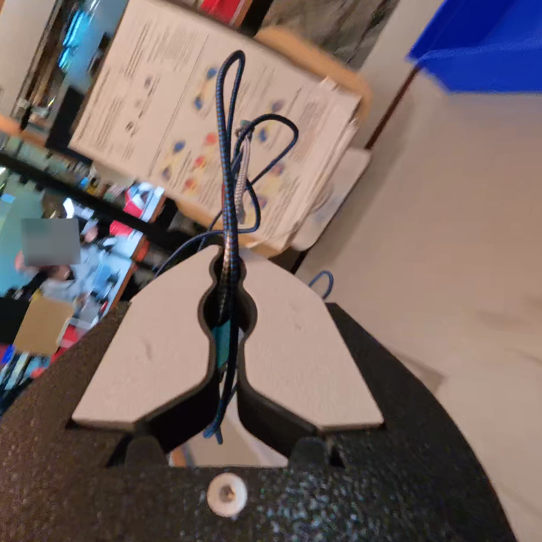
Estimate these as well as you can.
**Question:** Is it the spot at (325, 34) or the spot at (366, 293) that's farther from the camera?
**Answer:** the spot at (325, 34)

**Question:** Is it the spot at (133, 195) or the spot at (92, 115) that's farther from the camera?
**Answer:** the spot at (133, 195)

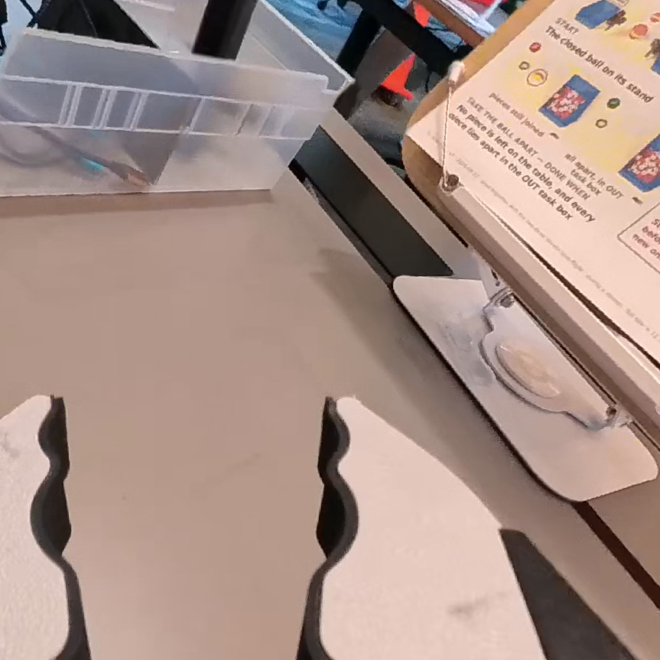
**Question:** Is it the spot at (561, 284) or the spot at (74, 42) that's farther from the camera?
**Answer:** the spot at (561, 284)

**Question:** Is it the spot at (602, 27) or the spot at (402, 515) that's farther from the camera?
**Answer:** the spot at (602, 27)

